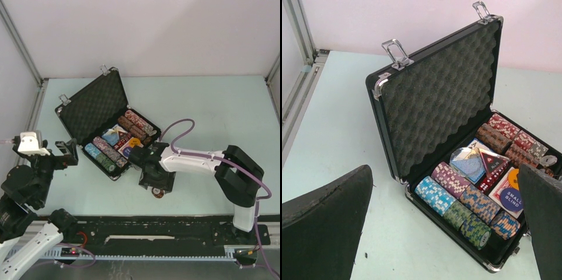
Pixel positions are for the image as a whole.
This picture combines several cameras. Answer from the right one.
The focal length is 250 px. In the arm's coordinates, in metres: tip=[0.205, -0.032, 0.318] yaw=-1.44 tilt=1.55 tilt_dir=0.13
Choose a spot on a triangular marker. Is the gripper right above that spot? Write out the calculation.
Triangular marker: at (493, 160)
Spot straight below the gripper: (418, 275)
Gap right in the image ~ 0.136 m
Gap up in the image ~ 0.207 m
Image right, in the arm's axes = (cos(yaw), sin(yaw)) = (cos(-1.44), sin(-1.44)) = (0.130, -0.991)
Image up, in the arm's axes = (-sin(yaw), cos(yaw)) = (0.991, 0.130)
Move = gap right * image right + gap up * image up = 0.136 * (0.130, -0.991) + 0.207 * (0.991, 0.130) = (0.223, -0.108) m
Goal = tip + move = (0.205, -0.032) + (0.223, -0.108) = (0.428, -0.140) m
Distance to move = sqrt(0.223**2 + (-0.108)**2) = 0.248 m
Lined up (within 0.02 m)? 0.248 >= 0.02, so no
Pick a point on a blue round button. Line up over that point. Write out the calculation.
Blue round button: at (511, 199)
Spot straight below the gripper: (418, 275)
Gap right in the image ~ 0.163 m
Gap up in the image ~ 0.125 m
Image right, in the arm's axes = (cos(yaw), sin(yaw)) = (cos(-1.44), sin(-1.44)) = (0.130, -0.991)
Image up, in the arm's axes = (-sin(yaw), cos(yaw)) = (0.991, 0.130)
Move = gap right * image right + gap up * image up = 0.163 * (0.130, -0.991) + 0.125 * (0.991, 0.130) = (0.145, -0.145) m
Goal = tip + move = (0.205, -0.032) + (0.145, -0.145) = (0.350, -0.177) m
Distance to move = sqrt(0.145**2 + (-0.145)**2) = 0.205 m
Lined up before moving (within 0.02 m)? 0.205 >= 0.02, so no
